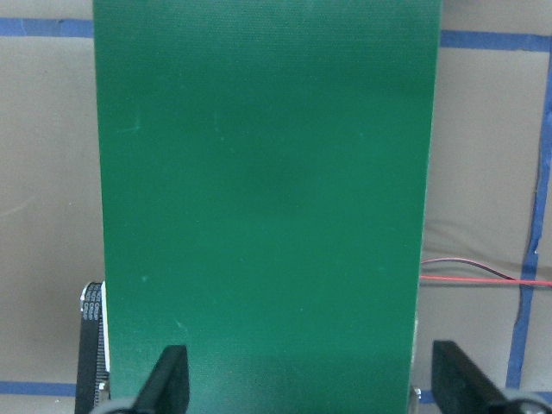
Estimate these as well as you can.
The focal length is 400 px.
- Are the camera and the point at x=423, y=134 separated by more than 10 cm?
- Yes
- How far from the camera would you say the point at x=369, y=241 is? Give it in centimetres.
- 18.6 cm
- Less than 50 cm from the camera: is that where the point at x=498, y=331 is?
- Yes
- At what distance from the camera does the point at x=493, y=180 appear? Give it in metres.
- 0.255 m
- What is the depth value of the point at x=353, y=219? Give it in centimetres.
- 18.5 cm
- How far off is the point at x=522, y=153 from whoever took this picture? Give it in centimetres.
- 25.2 cm
